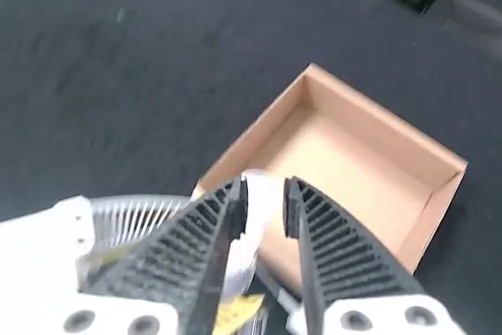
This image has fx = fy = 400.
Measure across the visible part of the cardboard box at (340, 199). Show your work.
Actual span ≈ 15.6 cm
Opposite edges: (241, 135), (423, 254)
Span in the image = √((423 - 241)² + (254 - 135)²) = 217 px
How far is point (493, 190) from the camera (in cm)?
34.9
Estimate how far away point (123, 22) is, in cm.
40.7
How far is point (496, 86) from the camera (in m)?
0.40
